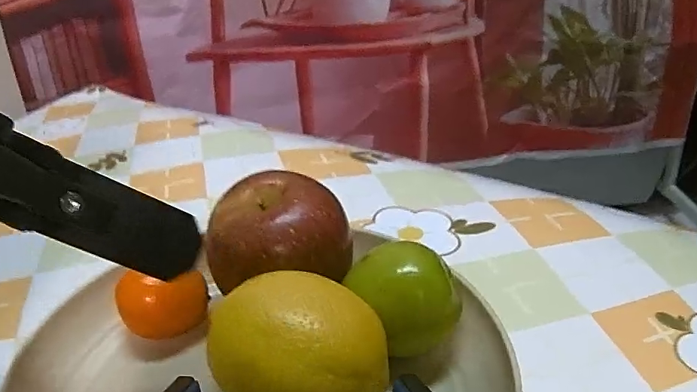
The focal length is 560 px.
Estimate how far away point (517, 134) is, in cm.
93.2
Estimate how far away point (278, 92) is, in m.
0.850
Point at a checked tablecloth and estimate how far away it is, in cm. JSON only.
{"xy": [625, 301], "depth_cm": 24.1}
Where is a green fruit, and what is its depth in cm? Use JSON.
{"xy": [406, 297], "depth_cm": 19.6}
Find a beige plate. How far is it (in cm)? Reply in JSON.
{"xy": [60, 353], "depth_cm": 23.1}
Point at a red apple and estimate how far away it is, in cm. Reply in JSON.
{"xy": [278, 222], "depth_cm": 21.7}
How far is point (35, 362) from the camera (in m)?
0.221
